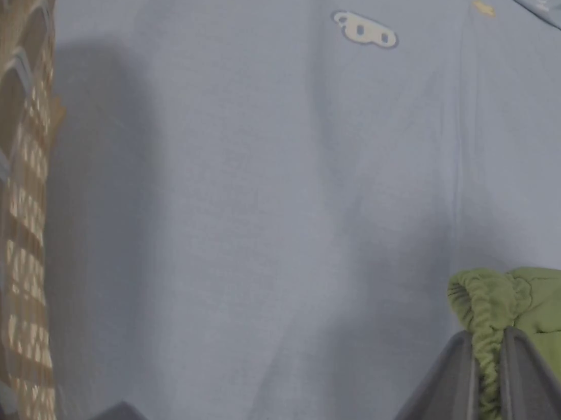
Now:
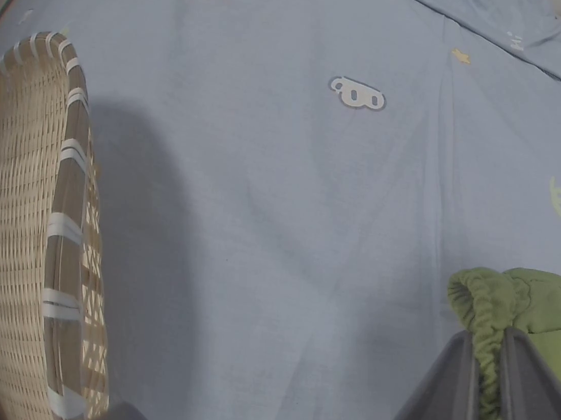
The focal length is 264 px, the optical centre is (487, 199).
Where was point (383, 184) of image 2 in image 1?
[397, 129]
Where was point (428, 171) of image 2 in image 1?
[451, 120]
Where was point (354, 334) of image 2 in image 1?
[355, 318]
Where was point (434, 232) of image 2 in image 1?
[458, 191]
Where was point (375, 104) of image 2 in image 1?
[385, 42]
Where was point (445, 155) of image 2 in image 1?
[470, 105]
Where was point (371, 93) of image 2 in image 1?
[380, 30]
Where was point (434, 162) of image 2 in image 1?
[457, 111]
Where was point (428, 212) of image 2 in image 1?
[451, 166]
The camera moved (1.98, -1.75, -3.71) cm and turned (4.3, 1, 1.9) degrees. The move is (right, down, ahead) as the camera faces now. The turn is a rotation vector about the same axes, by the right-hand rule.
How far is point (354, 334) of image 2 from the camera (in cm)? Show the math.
Match in image 1: (355, 318)
Lens distortion: too large to triangulate
Depth by eye: about 13.4 cm
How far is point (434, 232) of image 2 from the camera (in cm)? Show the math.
Match in image 1: (458, 191)
Lens distortion: small
With the camera's turn undone = (458, 191) rotated by (-4.3, -1, -1.9) degrees = (453, 212)
Parallax in y = 212 - 232 = -20 px
Pixels from centre = 212 - 199 = 13 px
Depth = (focal length * move down - pixels from centre * move ahead) / parallax = (264 * (-1.75) - 13 * (-3.71)) / (-20) = (-462 - (-48.23)) / (-20) = -413.77 / (-20) = 20.7 cm
